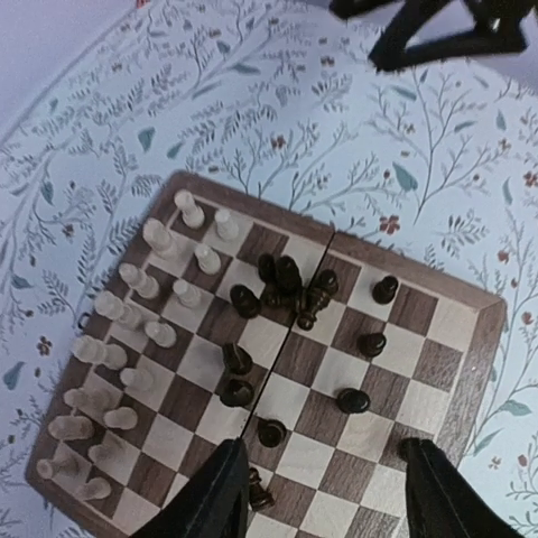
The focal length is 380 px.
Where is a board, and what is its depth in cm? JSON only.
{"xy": [333, 479], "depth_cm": 21.9}
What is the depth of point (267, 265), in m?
0.241
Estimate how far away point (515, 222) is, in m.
0.320
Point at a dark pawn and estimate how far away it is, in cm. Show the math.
Position in the image: (353, 402)
Endpoints: (336, 401), (370, 401)
Size in pixels = 370 - 336 = 34 px
Real size: about 2.1 cm
Depth = focal length * real size / size in pixels = 380 * 2.1 / 34 = 23.5 cm
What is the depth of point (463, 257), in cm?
30.5
